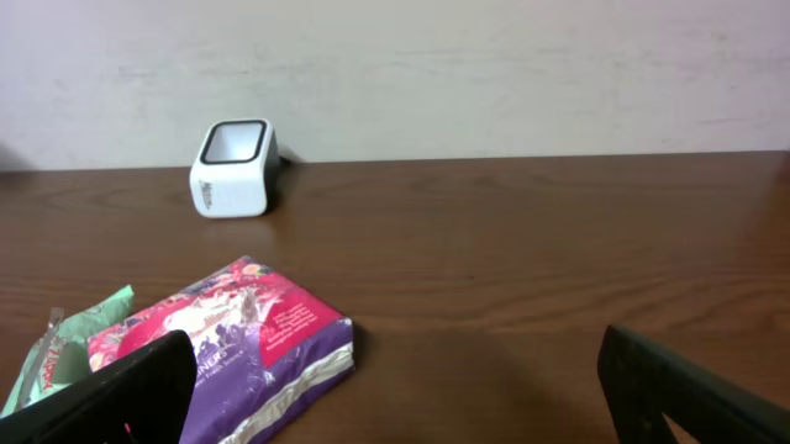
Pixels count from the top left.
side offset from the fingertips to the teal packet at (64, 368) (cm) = 20.6 left
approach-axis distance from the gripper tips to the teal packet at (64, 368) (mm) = 115
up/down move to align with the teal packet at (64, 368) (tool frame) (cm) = 11.7 down
